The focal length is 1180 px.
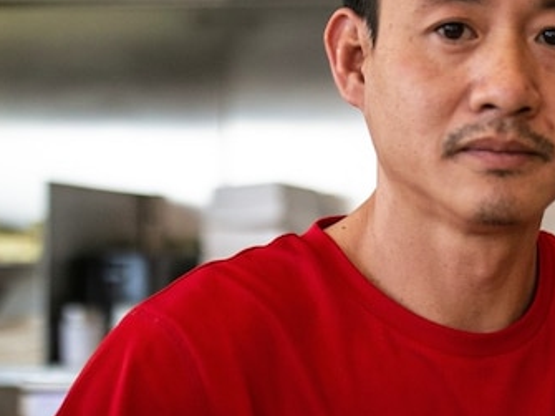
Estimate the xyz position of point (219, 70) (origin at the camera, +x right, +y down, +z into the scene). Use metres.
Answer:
(-0.12, -0.30, 2.55)

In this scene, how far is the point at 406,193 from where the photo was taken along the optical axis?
1.03 metres

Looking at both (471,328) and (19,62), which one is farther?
(19,62)

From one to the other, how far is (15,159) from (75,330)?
546mm

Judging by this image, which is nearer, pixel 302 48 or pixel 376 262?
pixel 376 262

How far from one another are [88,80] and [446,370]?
1763 millimetres

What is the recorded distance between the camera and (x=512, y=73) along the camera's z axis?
36.6 inches

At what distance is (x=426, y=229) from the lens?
40.4 inches

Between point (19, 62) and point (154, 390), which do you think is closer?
point (154, 390)

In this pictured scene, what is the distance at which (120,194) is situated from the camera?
246cm

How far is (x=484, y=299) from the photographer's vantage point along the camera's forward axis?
1.04 m

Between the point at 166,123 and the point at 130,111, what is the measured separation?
0.28 feet

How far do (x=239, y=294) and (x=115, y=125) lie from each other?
164cm

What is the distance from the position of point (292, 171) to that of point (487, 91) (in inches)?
61.9

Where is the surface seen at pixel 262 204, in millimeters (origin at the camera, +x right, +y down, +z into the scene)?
(-27, -7, 2278)

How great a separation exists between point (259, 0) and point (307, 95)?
9.0 inches

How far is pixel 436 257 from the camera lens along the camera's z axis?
3.36ft

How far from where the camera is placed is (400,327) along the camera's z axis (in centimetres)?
102

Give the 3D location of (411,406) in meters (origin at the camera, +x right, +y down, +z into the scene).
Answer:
(0.11, 0.17, 0.98)

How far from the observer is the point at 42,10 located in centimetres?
266

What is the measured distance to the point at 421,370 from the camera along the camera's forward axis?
1000 mm
